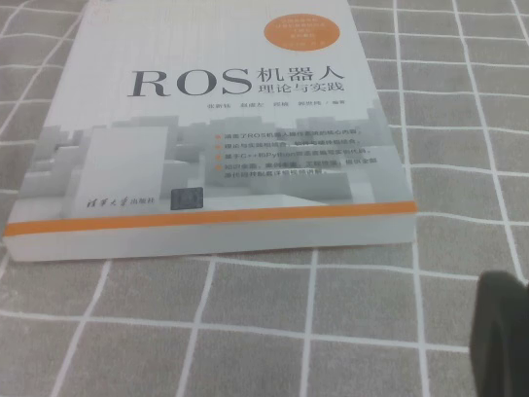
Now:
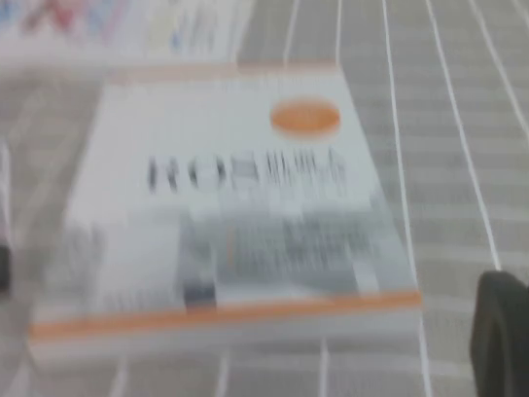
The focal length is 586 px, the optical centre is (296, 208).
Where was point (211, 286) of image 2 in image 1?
[199, 189]
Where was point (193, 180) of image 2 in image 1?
[182, 91]
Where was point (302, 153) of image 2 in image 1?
[298, 65]
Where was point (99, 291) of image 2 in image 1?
[82, 193]
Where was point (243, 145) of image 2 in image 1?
[235, 56]
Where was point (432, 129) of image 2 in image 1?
[434, 48]
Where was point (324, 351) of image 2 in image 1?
[314, 258]
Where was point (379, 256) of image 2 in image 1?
[374, 164]
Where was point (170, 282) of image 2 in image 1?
[156, 186]
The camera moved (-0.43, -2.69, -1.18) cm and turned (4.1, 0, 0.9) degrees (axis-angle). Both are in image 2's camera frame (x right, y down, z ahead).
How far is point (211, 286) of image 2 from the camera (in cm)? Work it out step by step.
In image 1: (199, 189)
Lens distortion: small
With the camera's turn undone = (199, 189) rotated by (-4.1, 0, -0.9) degrees = (199, 232)
Parallax in y = 232 - 286 = -54 px
Pixels from centre = 232 - 208 = 24 px
Depth = (focal length * move down - pixels from centre * move ahead) / parallax = (586 * (-2.69) - 24 * (-1.18)) / (-54) = (-1576.34 - (-28.32)) / (-54) = -1548.02 / (-54) = 28.7 cm
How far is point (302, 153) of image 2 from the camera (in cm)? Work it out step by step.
In image 1: (298, 65)
Lens distortion: small
With the camera's turn undone = (298, 65) rotated by (-4.1, 0, -0.9) degrees = (296, 109)
Parallax in y = 109 - 153 = -44 px
Pixels from centre = 109 - 208 = -99 px
Depth = (focal length * move down - pixels from centre * move ahead) / parallax = (586 * (-2.69) - (-99) * (-1.18)) / (-44) = (-1576.34 - 116.82) / (-44) = -1693.16 / (-44) = 38.5 cm
